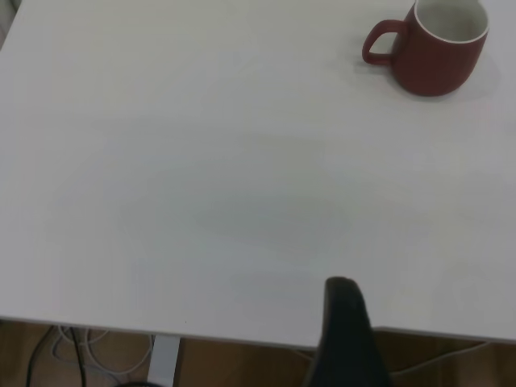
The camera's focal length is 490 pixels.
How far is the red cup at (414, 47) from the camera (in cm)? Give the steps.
True size ≈ 12.1 cm
Endpoints: (363, 47), (482, 47)
Size in the image = 482 - 363 = 119 px
Distance from the camera = focal length · true size / size in the image = 490 · 12.1 / 119 = 49.8 cm
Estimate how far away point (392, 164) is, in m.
0.518
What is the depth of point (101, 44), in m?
0.575
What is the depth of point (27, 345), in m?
1.325
